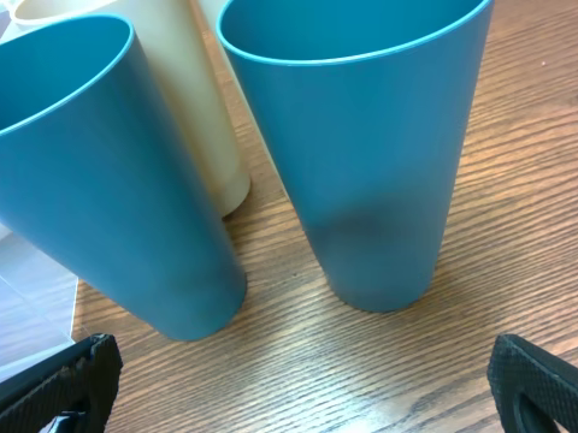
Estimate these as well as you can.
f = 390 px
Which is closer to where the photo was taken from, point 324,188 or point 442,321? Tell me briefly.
point 324,188
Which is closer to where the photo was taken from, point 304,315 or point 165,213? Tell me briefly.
point 165,213
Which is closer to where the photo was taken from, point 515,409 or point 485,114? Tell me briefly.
point 515,409
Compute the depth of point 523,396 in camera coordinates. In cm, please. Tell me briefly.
Its depth is about 8.0 cm.
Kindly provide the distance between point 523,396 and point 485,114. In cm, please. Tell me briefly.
About 29.2 cm apart.
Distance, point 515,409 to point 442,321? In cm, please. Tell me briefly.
My estimate is 14.2 cm.
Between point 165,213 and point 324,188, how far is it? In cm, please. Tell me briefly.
Roughly 7.2 cm in a straight line.
